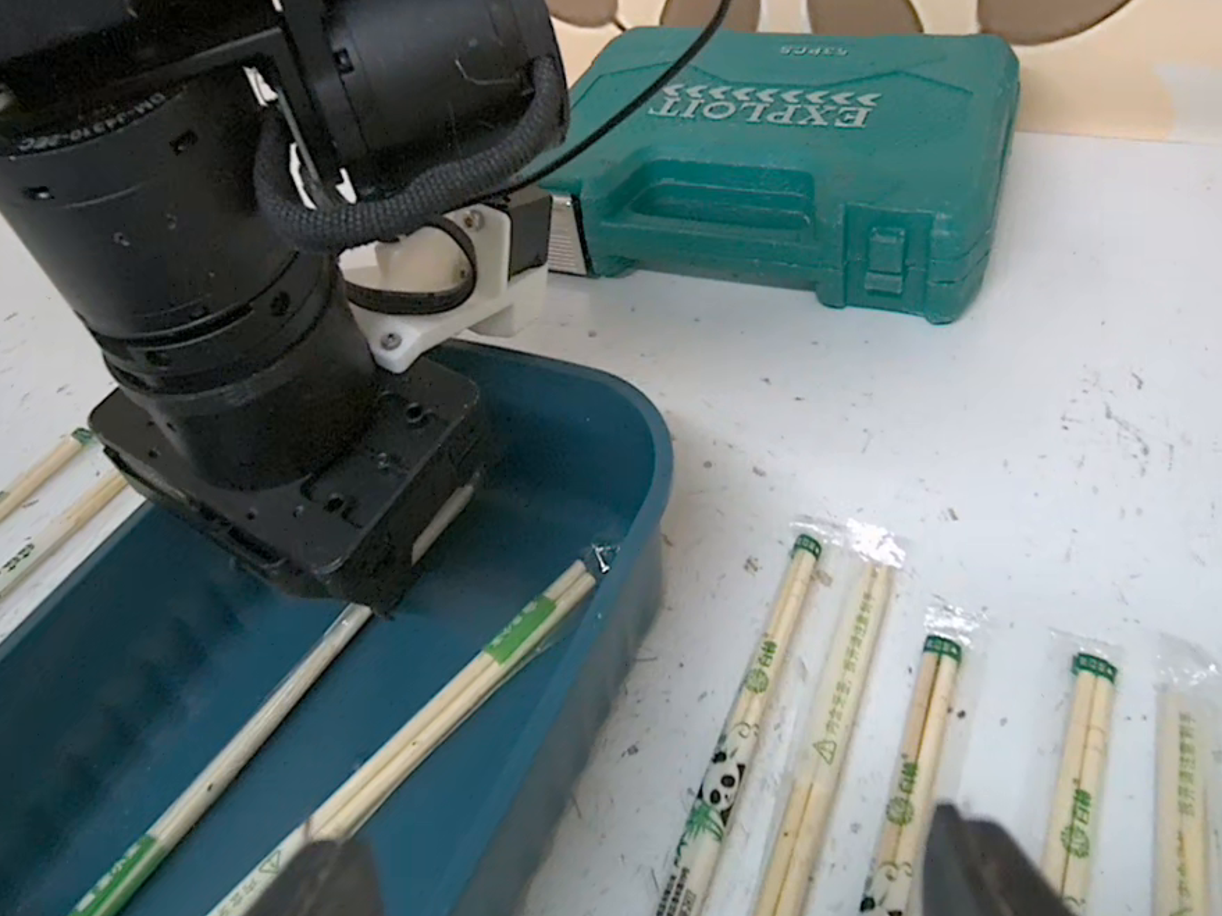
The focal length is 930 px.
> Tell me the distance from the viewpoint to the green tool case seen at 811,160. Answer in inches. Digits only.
17.6
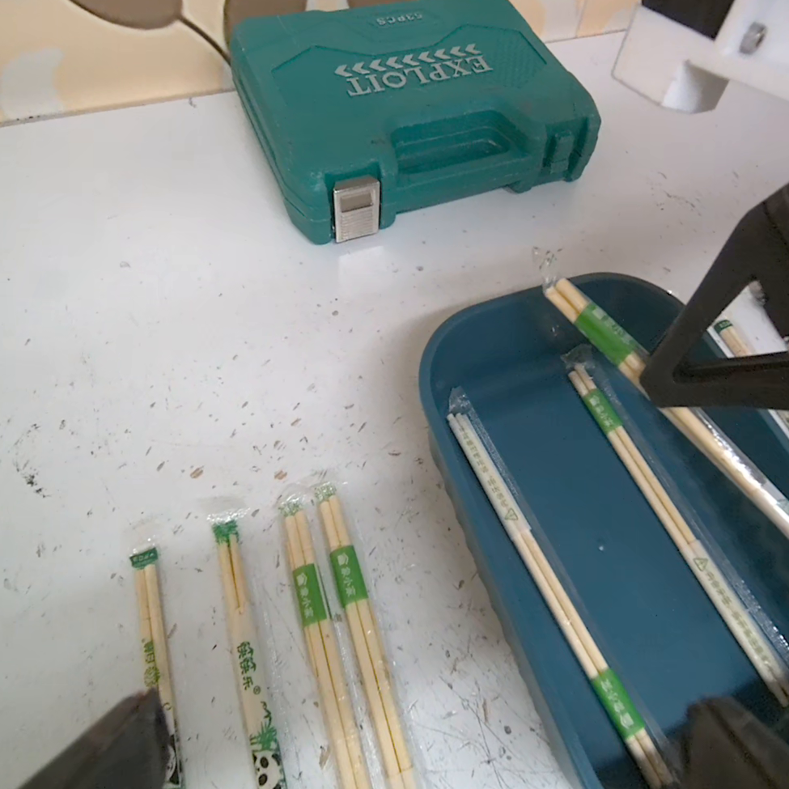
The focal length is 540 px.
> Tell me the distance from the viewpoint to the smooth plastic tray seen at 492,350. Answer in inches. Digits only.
12.4
